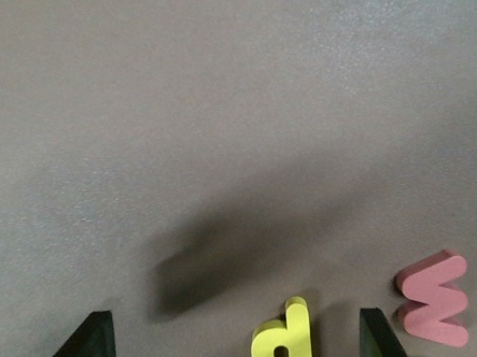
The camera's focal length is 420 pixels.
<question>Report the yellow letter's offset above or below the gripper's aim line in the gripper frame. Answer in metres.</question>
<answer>down 0.005 meters</answer>
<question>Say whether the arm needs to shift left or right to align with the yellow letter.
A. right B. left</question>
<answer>A</answer>
